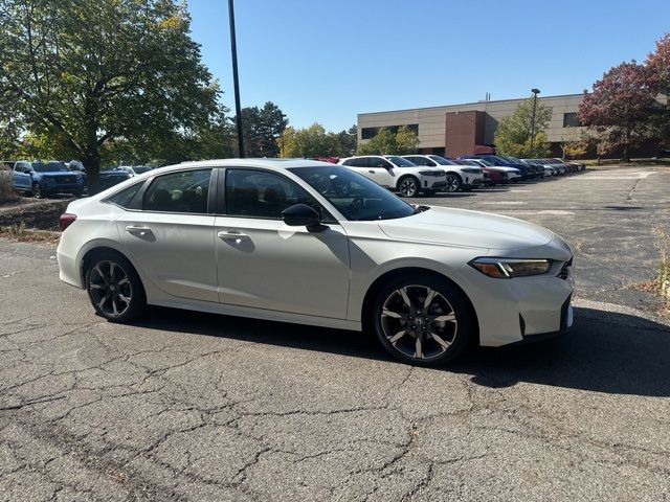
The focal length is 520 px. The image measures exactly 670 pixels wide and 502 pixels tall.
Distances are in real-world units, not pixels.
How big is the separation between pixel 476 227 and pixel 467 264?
0.51 metres

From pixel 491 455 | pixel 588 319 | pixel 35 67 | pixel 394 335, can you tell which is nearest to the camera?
pixel 491 455

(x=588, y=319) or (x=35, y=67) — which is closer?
(x=588, y=319)

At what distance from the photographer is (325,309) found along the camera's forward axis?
4.18 meters

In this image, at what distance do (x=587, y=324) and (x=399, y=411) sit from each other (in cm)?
251

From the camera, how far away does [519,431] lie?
9.99 feet

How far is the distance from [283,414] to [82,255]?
310 cm

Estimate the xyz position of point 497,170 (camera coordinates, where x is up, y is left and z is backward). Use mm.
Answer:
(4379, -8902, -28547)

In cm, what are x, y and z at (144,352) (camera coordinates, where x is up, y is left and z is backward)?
(-86, 160, -440)

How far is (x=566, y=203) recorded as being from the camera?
16.4 m

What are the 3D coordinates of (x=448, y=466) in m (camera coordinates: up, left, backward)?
(-1.12, -0.59, -2.71)

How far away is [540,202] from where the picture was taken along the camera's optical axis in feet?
56.0

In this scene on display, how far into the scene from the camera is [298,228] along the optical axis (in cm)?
423

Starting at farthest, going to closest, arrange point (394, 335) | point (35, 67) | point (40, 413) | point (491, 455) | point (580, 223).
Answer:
point (35, 67)
point (580, 223)
point (394, 335)
point (40, 413)
point (491, 455)

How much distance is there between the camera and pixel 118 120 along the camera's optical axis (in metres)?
15.2

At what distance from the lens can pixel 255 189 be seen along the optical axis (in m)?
4.60

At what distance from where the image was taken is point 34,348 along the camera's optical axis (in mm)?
4551

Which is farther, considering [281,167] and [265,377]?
[281,167]

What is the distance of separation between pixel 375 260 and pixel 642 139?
6422 centimetres

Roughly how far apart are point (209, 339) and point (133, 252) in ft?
3.70

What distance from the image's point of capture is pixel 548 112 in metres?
64.8

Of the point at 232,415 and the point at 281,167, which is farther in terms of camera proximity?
the point at 281,167

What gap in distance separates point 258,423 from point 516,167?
1290 inches
